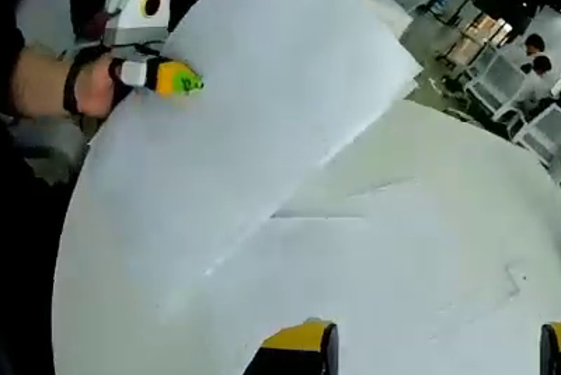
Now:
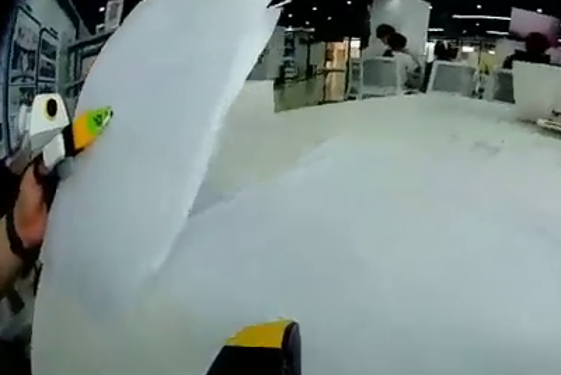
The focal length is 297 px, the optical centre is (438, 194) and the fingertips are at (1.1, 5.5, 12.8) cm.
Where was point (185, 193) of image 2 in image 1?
[257, 219]
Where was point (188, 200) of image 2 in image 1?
[256, 224]
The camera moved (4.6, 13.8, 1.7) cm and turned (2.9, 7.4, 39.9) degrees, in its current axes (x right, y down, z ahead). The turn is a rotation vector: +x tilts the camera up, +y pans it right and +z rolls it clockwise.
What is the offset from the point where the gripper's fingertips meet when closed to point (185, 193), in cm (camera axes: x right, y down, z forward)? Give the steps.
In image 1: (257, 219)
Lens distortion: too large to triangulate
Depth by eye: about 14.4 cm
Right of the camera: about -16.8 cm
Down from the camera: about -0.1 cm
Offset = (right, down, depth) - fingertips = (-16.8, -0.1, 14.4) - (1.1, 5.5, 12.8) = (-17.9, -5.6, 1.6) cm
If I closed now, would that point be between the fingertips? no
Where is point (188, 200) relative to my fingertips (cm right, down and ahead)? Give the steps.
In image 1: (256, 224)
Lens distortion: too large to triangulate
Depth by eye: about 14.8 cm
Right of the camera: about -17.0 cm
Down from the camera: about 0.4 cm
Offset = (right, down, depth) - fingertips = (-17.0, 0.4, 14.8) - (1.1, 5.5, 12.8) = (-18.1, -5.1, 2.0) cm
If I closed now, would that point be between the fingertips? no
